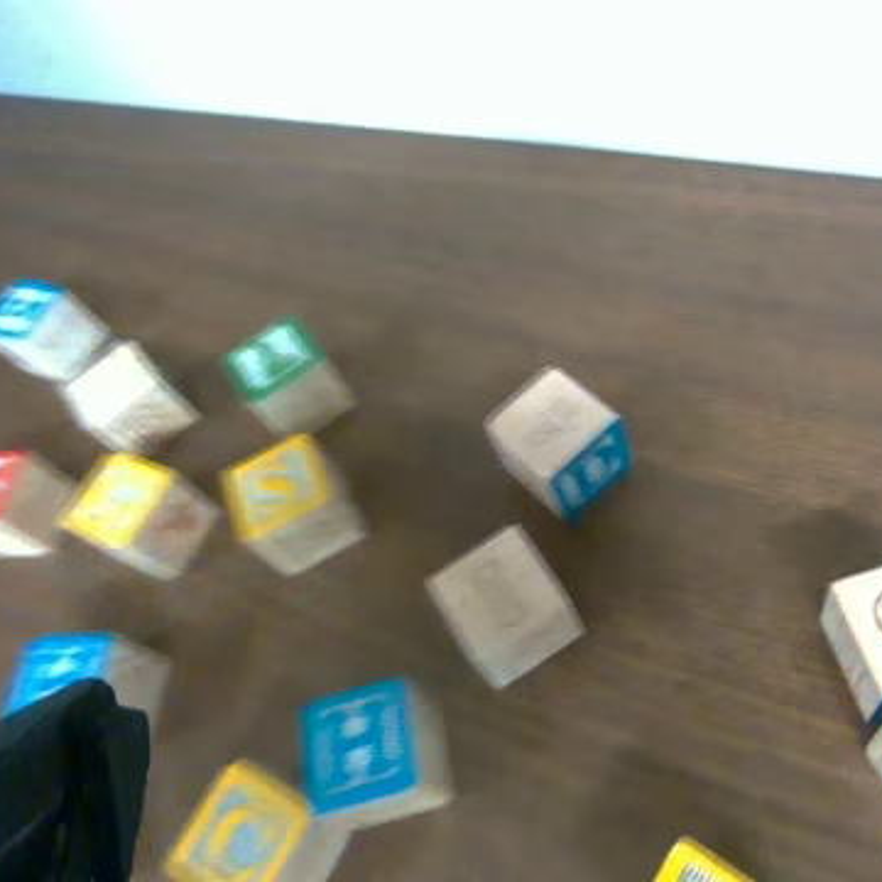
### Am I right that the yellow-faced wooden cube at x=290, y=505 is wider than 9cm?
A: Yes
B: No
B

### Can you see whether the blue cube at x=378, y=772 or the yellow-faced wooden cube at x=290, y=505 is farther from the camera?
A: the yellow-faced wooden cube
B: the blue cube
A

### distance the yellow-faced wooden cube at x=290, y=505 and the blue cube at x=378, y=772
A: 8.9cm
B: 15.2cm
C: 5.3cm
A

